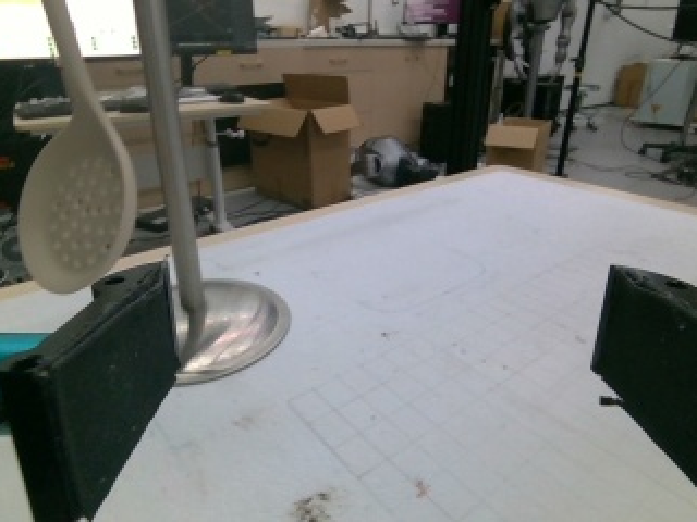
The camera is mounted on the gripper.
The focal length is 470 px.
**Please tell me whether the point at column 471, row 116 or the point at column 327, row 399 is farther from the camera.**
point at column 471, row 116

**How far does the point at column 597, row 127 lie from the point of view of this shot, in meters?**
4.8

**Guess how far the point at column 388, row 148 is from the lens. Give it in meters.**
2.8

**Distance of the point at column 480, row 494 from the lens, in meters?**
0.2

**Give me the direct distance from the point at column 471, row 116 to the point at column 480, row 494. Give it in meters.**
1.5

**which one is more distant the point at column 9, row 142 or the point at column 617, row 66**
point at column 617, row 66

